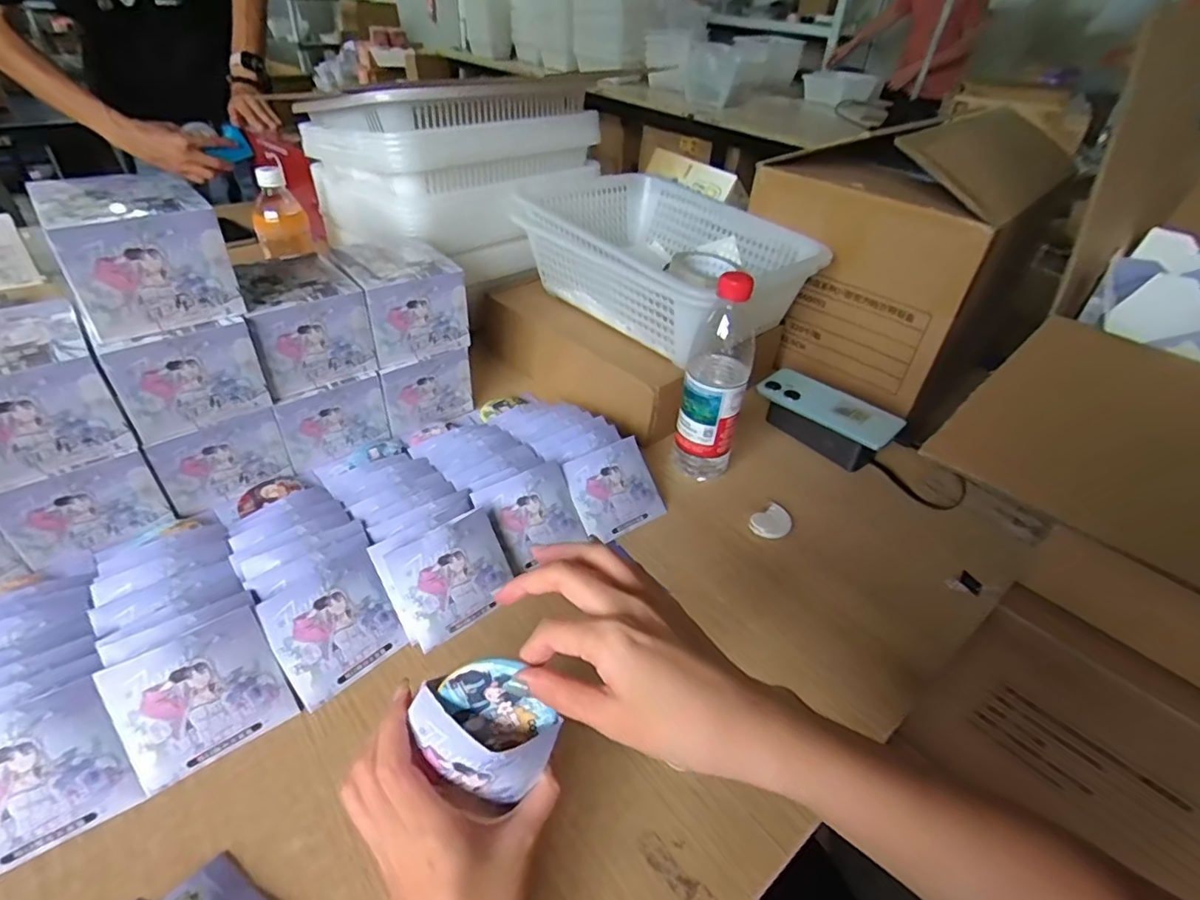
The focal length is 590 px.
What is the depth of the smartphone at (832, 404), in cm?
70.7
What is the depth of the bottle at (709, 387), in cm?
61.4
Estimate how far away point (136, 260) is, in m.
0.441
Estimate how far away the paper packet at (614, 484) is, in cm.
60.0
